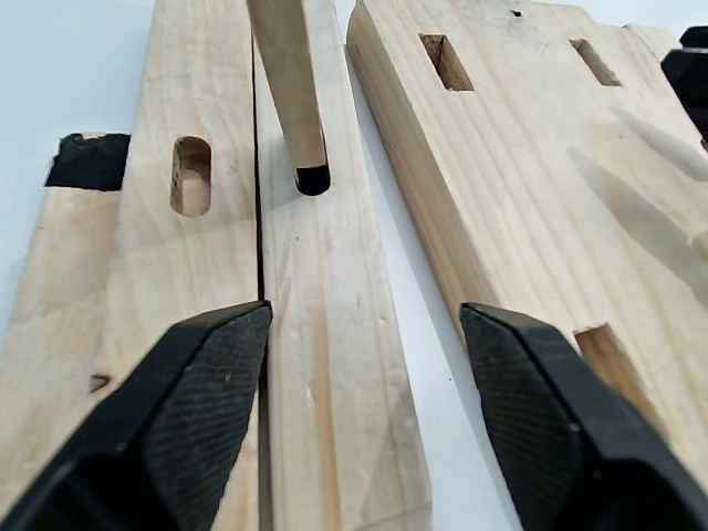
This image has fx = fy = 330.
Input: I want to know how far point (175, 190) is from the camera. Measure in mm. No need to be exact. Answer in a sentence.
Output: From the look of it, point (175, 190) is 110 mm from the camera.
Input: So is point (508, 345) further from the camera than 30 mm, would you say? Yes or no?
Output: Yes
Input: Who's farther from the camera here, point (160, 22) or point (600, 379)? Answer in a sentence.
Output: Given point (160, 22) and point (600, 379), the farther one from the lens is point (160, 22).
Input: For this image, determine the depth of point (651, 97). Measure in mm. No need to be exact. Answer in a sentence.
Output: Seen from the camera, point (651, 97) lies at a depth of 173 mm.
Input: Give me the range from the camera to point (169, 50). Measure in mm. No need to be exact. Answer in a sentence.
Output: From where the picture was taken, point (169, 50) is about 130 mm away.
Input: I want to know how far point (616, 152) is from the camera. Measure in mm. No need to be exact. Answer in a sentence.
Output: Relative to the camera, point (616, 152) sits at a depth of 145 mm.
